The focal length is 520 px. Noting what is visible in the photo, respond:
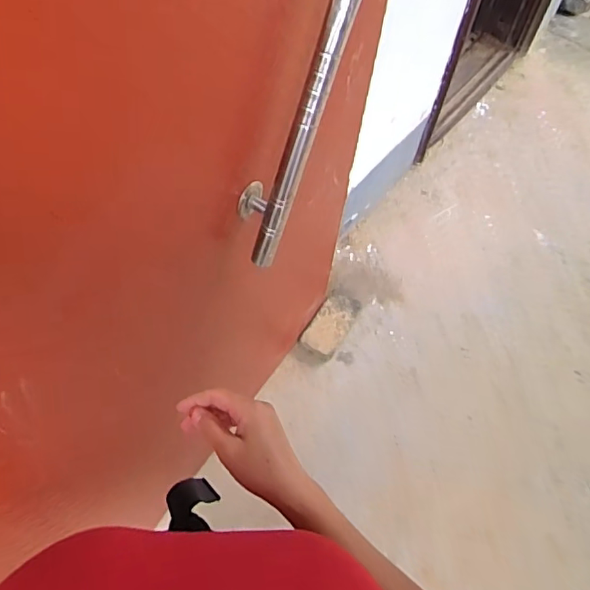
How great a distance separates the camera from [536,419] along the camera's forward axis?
1.704 m

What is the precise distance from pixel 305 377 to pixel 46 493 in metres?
1.010

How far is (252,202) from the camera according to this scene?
83.5 centimetres

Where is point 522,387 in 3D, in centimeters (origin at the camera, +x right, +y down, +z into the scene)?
(74.7, 30.3, 172.7)

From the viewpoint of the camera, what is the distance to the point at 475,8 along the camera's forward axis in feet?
5.433

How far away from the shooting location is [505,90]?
8.413ft

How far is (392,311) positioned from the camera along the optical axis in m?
1.852

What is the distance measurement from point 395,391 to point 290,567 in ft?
4.623

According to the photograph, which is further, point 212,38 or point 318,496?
point 212,38

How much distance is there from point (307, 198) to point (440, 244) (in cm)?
105.0

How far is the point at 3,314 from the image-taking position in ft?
1.671

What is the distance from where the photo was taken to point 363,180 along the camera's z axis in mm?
1943

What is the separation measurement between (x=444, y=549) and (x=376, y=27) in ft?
4.310

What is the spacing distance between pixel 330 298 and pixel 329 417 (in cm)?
40.2

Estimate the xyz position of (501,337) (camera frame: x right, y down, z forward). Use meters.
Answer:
(0.711, 0.148, 1.810)

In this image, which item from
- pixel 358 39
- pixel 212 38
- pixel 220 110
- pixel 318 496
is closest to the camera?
pixel 318 496

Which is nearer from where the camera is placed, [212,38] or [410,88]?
[212,38]

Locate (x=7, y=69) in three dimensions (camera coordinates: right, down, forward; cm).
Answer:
(-22.4, -17.6, 40.6)

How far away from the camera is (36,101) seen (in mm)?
440

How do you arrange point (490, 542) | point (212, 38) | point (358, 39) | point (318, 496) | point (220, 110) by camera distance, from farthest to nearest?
point (490, 542), point (358, 39), point (220, 110), point (212, 38), point (318, 496)

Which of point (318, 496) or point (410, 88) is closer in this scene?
point (318, 496)

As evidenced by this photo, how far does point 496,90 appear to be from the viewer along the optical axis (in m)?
2.581

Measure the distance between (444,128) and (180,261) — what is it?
1.832 m
